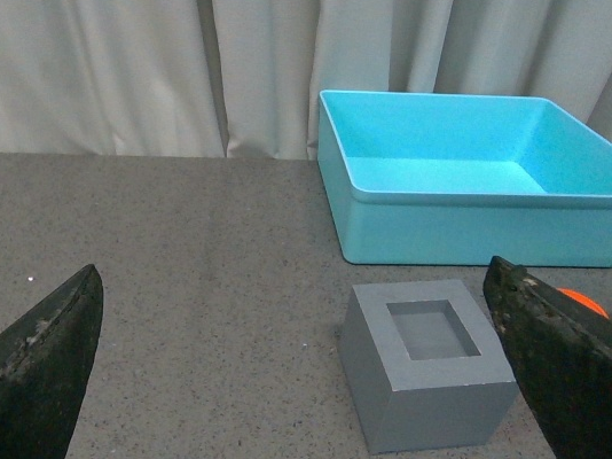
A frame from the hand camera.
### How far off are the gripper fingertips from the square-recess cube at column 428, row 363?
0.242m

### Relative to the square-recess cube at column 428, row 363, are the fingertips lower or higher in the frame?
higher

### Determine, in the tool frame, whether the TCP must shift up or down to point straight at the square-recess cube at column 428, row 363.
down

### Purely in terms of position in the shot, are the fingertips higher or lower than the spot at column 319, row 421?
higher

